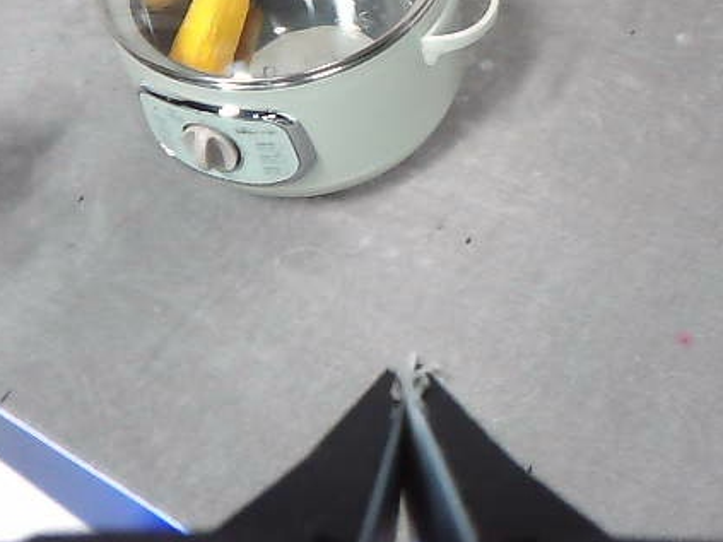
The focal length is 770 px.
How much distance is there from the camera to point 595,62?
60.2cm

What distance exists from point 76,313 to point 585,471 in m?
0.36

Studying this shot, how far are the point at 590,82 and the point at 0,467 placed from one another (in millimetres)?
495

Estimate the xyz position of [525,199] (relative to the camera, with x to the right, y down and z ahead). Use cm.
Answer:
(11.9, -5.2, 55.2)

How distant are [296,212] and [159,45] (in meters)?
0.15

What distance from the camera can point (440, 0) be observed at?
482 millimetres

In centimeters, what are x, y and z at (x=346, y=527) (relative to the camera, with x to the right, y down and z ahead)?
(-0.2, 2.6, 8.1)

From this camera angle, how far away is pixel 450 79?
537 mm

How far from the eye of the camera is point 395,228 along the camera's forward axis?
0.56 m

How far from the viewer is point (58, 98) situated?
2.138 ft

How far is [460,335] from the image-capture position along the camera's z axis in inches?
20.07

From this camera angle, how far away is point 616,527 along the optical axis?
0.44 metres

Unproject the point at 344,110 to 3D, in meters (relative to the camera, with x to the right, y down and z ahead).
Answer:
(-0.011, -0.101, 0.480)

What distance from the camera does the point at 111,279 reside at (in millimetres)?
564

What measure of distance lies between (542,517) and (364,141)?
44.2 cm

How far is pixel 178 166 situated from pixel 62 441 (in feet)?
0.71

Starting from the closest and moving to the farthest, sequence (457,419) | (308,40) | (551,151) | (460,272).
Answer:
(457,419), (460,272), (551,151), (308,40)

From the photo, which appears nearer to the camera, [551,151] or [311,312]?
[311,312]

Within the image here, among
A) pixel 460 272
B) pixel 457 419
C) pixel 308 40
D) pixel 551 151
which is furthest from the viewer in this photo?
pixel 308 40

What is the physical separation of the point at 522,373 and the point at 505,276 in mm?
71

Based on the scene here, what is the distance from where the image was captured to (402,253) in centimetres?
54.5

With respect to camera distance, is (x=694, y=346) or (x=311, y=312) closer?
(x=694, y=346)

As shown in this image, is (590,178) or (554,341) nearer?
(554,341)
